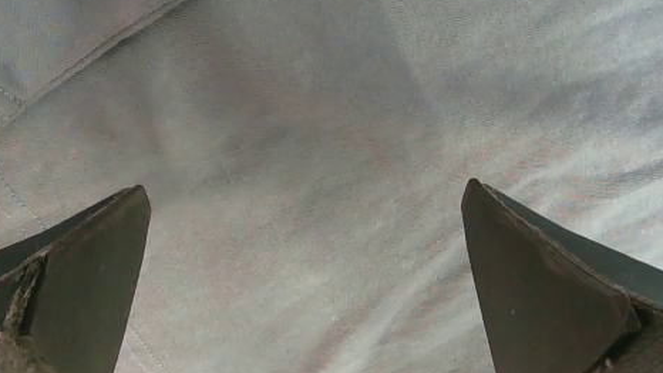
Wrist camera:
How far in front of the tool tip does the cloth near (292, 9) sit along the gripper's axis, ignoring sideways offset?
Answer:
41 millimeters.
